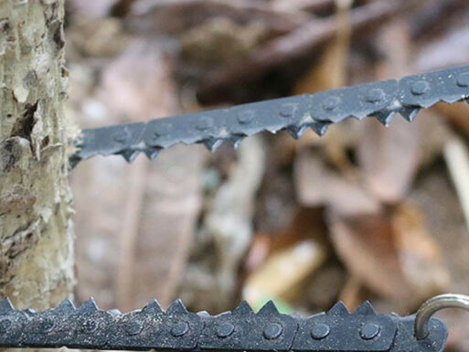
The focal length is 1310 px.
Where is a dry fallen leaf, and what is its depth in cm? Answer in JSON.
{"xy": [136, 195], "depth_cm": 46.0}
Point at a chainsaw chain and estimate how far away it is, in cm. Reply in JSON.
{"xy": [150, 329], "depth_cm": 26.3}
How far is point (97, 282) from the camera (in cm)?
44.4
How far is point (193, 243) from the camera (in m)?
0.467
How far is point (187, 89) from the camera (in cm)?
50.5
